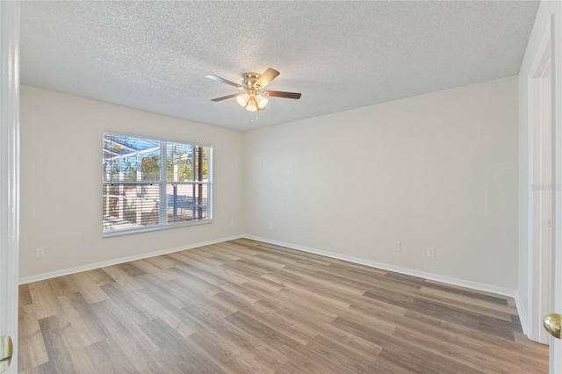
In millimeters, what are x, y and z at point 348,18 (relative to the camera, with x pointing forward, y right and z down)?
(1844, 513, -1284)

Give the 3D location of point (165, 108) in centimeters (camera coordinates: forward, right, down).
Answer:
(403, -193, -131)

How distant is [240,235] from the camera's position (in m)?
5.80

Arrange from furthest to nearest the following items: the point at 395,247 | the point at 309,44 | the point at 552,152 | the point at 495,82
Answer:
the point at 395,247, the point at 495,82, the point at 309,44, the point at 552,152

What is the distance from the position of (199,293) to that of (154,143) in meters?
2.89

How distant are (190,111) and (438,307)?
4.47m

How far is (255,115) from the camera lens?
4453 mm

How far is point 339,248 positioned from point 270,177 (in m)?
2.09

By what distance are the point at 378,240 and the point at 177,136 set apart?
13.3 ft

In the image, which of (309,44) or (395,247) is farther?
(395,247)

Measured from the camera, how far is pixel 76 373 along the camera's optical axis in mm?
1663

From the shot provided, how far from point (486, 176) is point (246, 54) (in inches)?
123

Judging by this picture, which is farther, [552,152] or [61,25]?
[61,25]

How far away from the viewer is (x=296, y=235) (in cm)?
485

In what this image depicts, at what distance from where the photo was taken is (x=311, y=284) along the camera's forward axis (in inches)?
123

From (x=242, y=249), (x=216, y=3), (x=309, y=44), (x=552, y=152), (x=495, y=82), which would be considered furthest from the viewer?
(x=242, y=249)

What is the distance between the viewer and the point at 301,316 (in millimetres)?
2389

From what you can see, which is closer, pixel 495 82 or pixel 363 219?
pixel 495 82

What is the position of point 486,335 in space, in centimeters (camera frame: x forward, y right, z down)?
(208, 177, 129)

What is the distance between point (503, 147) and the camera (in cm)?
283

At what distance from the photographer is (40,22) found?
1.89m

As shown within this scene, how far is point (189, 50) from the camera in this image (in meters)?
2.28

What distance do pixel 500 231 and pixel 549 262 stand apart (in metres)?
1.04
